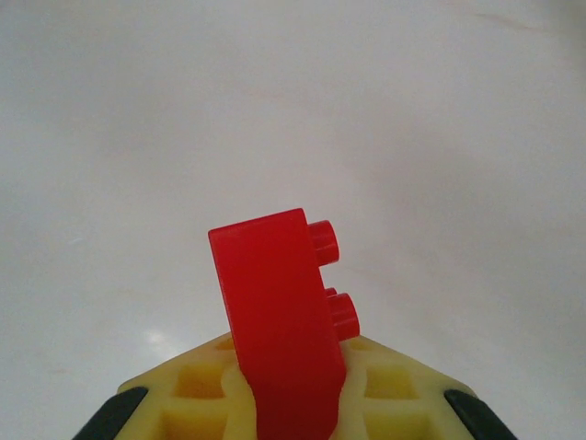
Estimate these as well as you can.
camera-to-point <266, 313> distance: 3 inches
camera range to point <214, 132>: 8 inches
viewer distance to point <454, 21>: 8 inches
viewer distance to point <213, 139>: 8 inches
point <285, 104> camera depth: 8 inches
